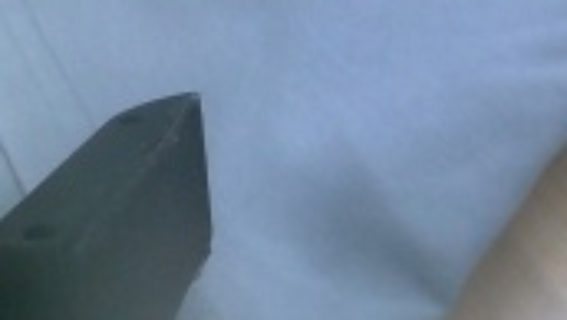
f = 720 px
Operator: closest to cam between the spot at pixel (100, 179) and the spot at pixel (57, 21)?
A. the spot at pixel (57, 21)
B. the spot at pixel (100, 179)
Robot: B. the spot at pixel (100, 179)
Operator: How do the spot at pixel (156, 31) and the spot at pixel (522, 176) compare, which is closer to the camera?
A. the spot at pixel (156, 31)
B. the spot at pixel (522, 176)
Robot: B. the spot at pixel (522, 176)
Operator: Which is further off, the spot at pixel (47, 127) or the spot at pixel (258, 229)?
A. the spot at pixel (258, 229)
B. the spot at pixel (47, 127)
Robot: B. the spot at pixel (47, 127)
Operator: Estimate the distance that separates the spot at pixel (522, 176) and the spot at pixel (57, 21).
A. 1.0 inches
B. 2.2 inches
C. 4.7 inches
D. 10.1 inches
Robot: C. 4.7 inches
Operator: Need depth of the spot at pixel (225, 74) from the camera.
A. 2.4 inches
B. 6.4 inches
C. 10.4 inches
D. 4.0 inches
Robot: B. 6.4 inches
